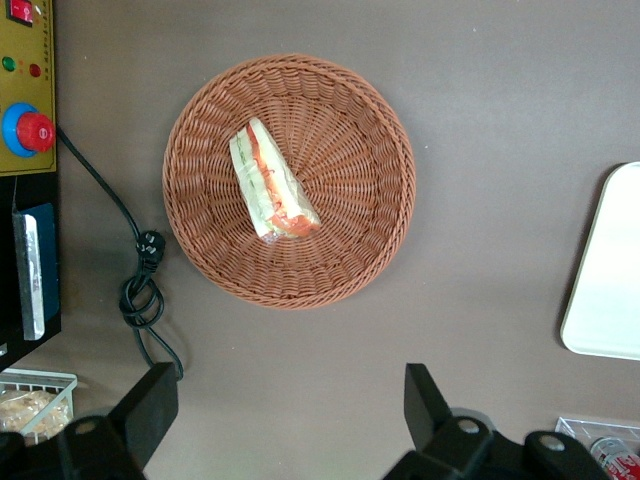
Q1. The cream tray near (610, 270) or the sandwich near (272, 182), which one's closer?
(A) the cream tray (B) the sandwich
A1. B

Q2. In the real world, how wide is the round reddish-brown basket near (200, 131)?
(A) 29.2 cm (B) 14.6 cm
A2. A

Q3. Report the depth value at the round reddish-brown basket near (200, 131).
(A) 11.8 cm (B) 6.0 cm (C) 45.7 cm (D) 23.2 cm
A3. C

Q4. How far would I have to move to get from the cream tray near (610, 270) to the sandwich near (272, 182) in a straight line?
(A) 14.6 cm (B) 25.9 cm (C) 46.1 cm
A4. C

